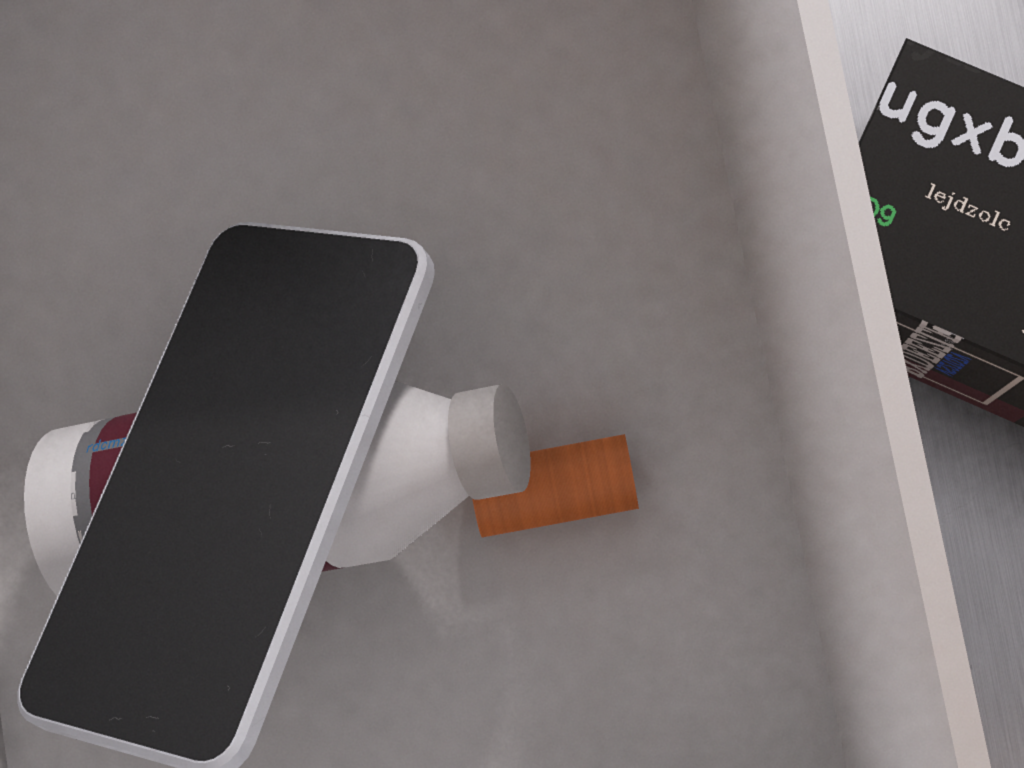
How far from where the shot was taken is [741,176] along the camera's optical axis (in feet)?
1.799

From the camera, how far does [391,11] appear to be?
0.606 metres

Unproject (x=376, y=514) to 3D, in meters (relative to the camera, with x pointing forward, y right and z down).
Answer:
(0.516, -0.036, 0.035)

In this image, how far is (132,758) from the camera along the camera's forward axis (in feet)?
1.901

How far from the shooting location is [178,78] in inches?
23.94

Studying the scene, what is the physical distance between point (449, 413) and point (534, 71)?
0.448 ft

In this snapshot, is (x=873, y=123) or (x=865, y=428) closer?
(x=865, y=428)

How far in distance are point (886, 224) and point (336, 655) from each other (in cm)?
20.9

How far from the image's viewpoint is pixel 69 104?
0.609 meters

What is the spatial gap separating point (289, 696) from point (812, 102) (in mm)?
280

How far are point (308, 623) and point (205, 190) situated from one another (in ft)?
0.457

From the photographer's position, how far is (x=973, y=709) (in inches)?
13.93

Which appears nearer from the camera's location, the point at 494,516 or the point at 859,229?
the point at 859,229

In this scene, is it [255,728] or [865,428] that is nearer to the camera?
[865,428]

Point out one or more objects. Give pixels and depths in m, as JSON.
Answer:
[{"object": "phone", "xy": [227, 495], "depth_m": 0.505}]

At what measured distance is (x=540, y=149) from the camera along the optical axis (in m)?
0.597

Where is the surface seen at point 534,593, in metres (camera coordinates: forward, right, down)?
(0.578, 0.007, 0.063)

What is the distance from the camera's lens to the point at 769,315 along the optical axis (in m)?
0.543
